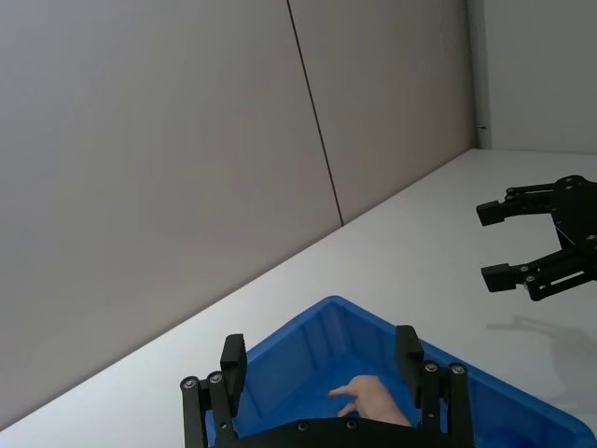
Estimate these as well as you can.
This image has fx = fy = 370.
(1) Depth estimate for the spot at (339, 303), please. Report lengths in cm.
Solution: 36.9 cm.
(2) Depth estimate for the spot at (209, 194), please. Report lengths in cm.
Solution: 53.0 cm.
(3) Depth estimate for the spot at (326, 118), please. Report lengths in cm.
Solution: 62.5 cm.
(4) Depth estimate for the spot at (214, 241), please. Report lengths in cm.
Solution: 54.8 cm.
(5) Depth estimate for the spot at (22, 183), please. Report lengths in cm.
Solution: 40.1 cm.
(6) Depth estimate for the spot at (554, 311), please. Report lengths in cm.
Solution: 37.6 cm.
